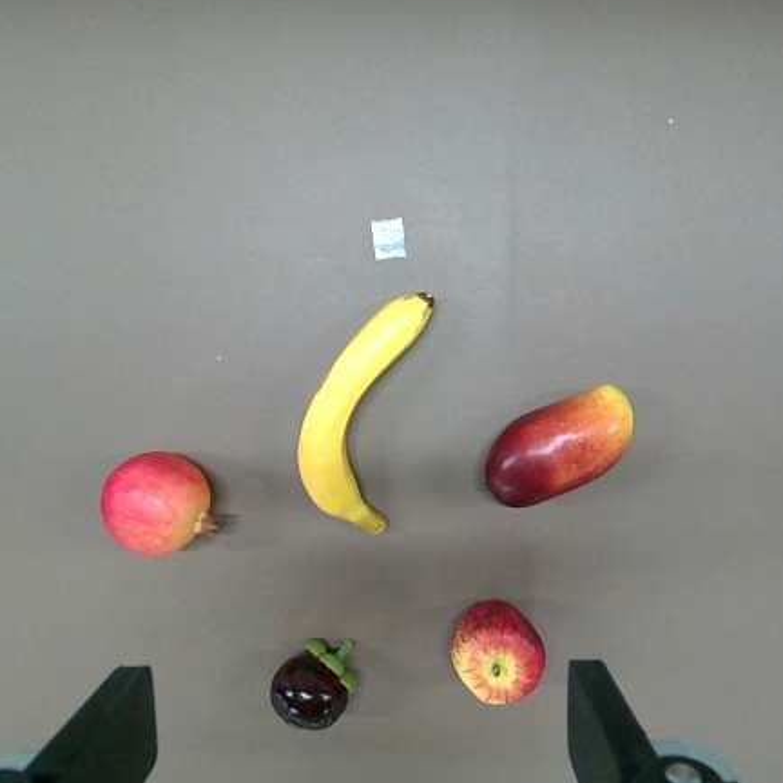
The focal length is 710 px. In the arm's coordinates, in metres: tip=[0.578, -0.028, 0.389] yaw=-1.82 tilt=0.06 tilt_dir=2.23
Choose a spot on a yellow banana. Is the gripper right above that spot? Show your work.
Yellow banana: pixel (343, 414)
Where the gripper would land: (415, 425)
Error right in the picture ≈ -0.053 m
Error up in the picture ≈ 0.014 m
Picture right, in the arm's axes = (cos(yaw), sin(yaw)) = (cos(-1.82), sin(-1.82)) = (-0.247, -0.969)
Picture up, in the arm's axes = (-sin(yaw), cos(yaw)) = (0.969, -0.247)
Move = error right · picture right + error up · picture up = -0.053 · (-0.247, -0.969) + 0.014 · (0.969, -0.247) = (0.027, 0.048) m
Goal = tip + move = (0.578, -0.028) + (0.027, 0.048) = (0.605, 0.020) m
Length of the move = √(0.027² + 0.048²) = 0.055 m
Lined up (within 0.02 m)? 0.055 ≥ 0.02, so no
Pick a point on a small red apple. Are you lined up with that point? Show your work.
Small red apple: pixel (499, 653)
Where the gripper would land: (415, 425)
Error right in the picture ≈ 0.060 m
Error up in the picture ≈ -0.159 m
Picture right, in the arm's axes = (cos(yaw), sin(yaw)) = (cos(-1.82), sin(-1.82)) = (-0.247, -0.969)
Picture up, in the arm's axes = (-sin(yaw), cos(yaw)) = (0.969, -0.247)
Move = error right · picture right + error up · picture up = 0.060 · (-0.247, -0.969) + (-0.159) · (0.969, -0.247) = (-0.169, -0.019) m
Goal = tip + move = (0.578, -0.028) + (-0.169, -0.019) = (0.409, -0.047) m
Length of the move = √((-0.169)² + (-0.019)²) = 0.170 m
Lined up (within 0.02 m)? 0.170 ≥ 0.02, so no
